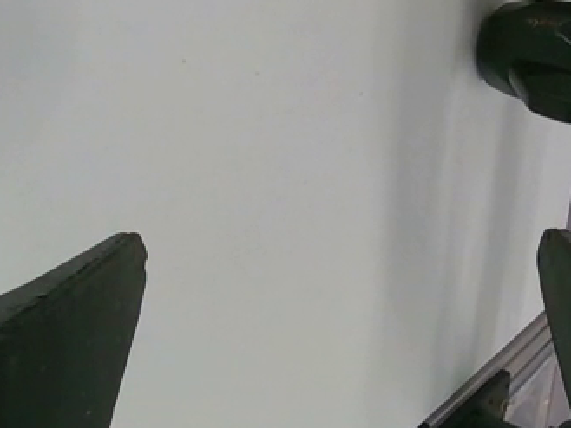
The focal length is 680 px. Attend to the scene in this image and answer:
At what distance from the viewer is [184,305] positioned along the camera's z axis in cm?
31.9

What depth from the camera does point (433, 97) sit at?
0.458m

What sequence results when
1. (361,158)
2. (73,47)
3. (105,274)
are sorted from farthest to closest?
(361,158)
(73,47)
(105,274)

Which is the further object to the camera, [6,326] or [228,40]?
[228,40]

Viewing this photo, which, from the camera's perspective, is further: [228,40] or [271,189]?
[271,189]

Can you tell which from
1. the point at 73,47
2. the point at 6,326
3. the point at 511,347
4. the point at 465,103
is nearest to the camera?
the point at 6,326

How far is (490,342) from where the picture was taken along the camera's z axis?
2.178 feet

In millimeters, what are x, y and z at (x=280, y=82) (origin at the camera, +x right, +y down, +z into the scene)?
(-2, -65, 333)

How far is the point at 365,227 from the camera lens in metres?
0.427

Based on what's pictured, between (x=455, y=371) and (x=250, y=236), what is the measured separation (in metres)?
0.338

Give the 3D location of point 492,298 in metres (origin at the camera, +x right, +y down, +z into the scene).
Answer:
(0.198, 0.081, 0.641)

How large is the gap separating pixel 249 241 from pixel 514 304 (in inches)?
17.57

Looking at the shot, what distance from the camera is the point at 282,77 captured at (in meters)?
0.333

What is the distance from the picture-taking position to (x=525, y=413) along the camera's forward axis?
802 mm

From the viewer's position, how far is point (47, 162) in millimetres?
248

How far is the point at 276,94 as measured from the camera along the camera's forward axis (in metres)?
0.333

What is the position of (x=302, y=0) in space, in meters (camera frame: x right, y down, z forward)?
(0.009, -0.106, 0.331)

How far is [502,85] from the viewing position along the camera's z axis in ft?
1.615

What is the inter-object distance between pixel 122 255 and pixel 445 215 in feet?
1.337

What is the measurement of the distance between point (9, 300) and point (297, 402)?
0.324 meters

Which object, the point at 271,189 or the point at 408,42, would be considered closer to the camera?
the point at 271,189

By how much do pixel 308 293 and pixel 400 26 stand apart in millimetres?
170
